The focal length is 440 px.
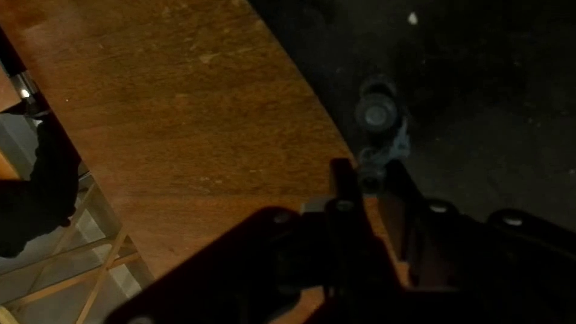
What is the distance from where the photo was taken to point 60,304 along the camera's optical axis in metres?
1.671

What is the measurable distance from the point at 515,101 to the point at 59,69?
27.8cm

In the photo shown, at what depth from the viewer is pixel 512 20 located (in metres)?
0.141

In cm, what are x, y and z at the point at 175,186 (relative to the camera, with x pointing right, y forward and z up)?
(-7.8, 30.6, -1.7)

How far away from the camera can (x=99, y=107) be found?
299mm

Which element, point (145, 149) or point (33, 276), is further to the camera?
point (33, 276)

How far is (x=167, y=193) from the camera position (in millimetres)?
316

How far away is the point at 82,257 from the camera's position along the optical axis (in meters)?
1.942

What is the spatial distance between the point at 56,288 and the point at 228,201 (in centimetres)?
152.1

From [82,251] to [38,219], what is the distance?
65.7 centimetres

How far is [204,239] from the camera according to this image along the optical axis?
0.326m

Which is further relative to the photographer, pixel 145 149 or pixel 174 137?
pixel 145 149

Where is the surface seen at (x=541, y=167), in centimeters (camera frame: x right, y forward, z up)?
(9.4, 16.6, -0.2)

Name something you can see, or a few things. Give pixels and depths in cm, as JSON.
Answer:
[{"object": "toy", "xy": [377, 115], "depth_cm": 15.0}, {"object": "tray", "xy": [488, 92], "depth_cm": 15.9}]

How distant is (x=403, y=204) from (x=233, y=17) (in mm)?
123

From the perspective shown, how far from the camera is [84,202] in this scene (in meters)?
1.931

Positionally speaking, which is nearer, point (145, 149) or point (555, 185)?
point (555, 185)

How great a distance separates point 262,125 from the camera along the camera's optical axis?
23.5cm
